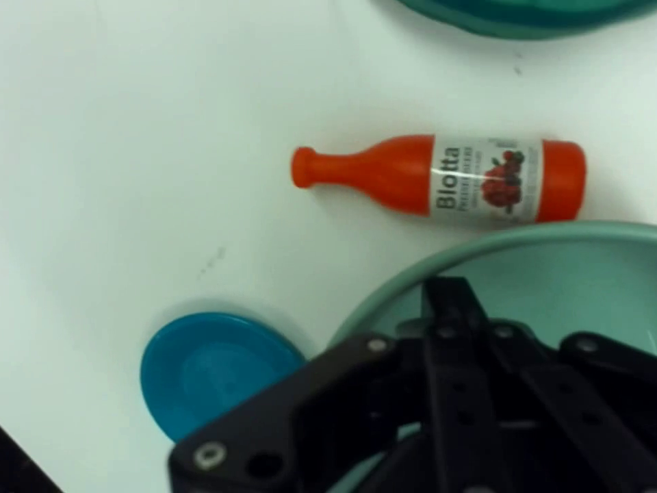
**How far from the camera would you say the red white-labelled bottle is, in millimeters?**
190

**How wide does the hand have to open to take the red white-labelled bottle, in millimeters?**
32

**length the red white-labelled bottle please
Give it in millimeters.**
107

